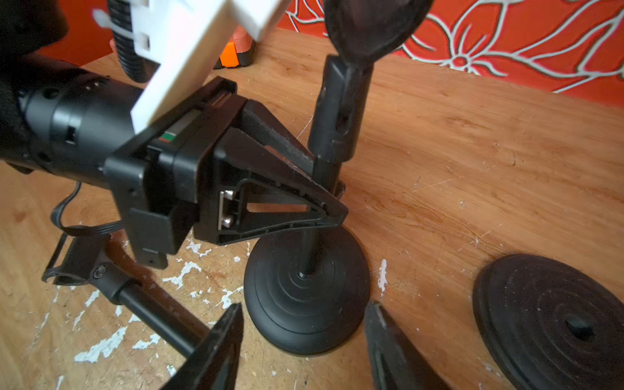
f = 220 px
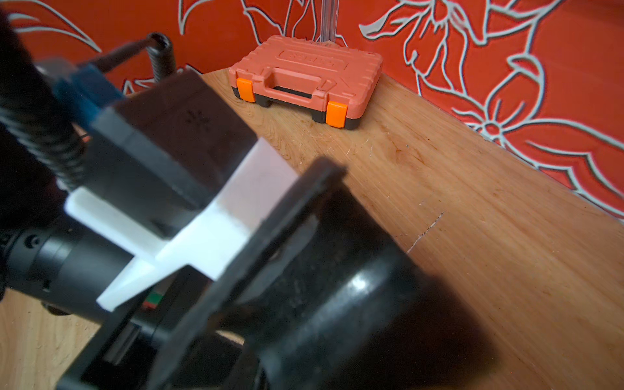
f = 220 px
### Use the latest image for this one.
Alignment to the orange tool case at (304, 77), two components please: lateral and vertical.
Move 5 millimetres to the left and 82 millimetres up.

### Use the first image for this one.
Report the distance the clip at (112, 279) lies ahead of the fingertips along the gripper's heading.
The clip at (112, 279): 75 millimetres.

